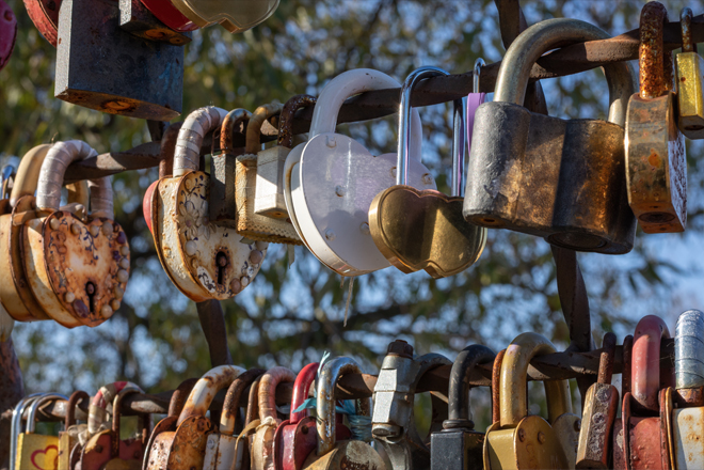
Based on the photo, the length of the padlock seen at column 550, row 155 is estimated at 10.8 cm.
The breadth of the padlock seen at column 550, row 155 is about 7.6 cm.
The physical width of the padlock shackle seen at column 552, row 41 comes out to 6.6 cm.
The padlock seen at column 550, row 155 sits 65.9 cm from the camera.
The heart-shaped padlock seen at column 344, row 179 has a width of 8.5 cm.
